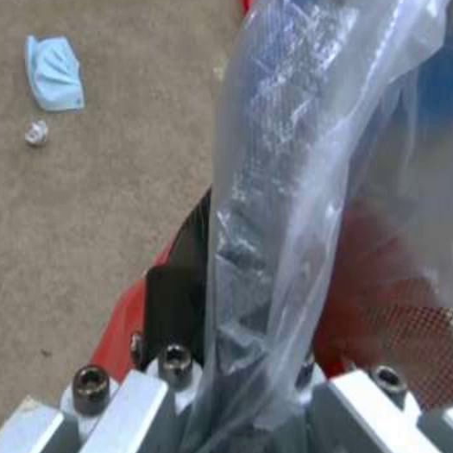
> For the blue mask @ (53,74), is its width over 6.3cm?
Yes
